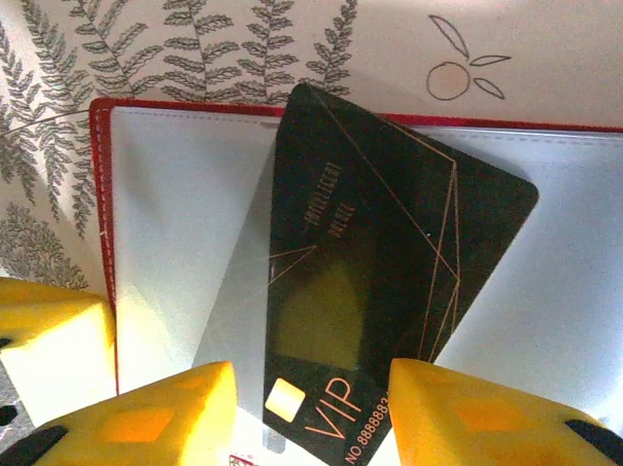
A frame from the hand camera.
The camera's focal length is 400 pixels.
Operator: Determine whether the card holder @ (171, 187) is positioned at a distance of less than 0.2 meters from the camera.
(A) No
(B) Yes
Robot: B
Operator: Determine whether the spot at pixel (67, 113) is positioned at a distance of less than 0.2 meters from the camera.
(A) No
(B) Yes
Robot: B
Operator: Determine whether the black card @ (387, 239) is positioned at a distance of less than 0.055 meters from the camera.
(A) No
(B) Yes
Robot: A
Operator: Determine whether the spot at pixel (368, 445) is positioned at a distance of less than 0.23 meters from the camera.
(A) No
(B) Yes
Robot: B
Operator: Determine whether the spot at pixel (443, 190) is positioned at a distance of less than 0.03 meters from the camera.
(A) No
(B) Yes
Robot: A
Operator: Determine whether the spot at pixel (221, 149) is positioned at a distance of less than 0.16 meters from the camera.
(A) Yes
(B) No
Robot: A
